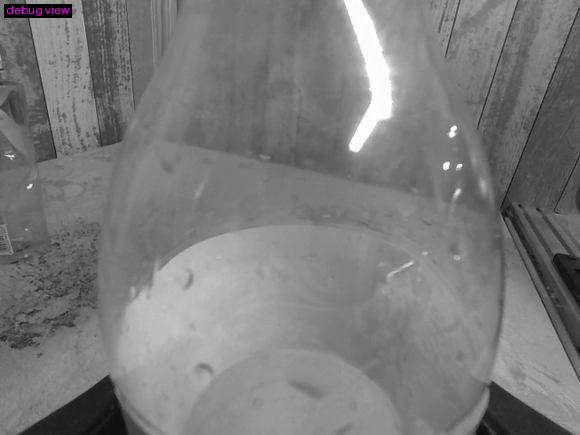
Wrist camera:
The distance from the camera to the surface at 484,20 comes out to 54.2 centimetres.
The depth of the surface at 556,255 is 44.1 centimetres.
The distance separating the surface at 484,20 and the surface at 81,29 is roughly 65.3 centimetres.
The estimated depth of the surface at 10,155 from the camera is 29.0 centimetres.
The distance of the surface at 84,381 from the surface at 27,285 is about 12.6 centimetres.
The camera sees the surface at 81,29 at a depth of 58.6 centimetres.
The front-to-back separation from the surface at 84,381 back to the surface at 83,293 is 7.4 centimetres.
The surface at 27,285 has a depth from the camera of 29.5 centimetres.
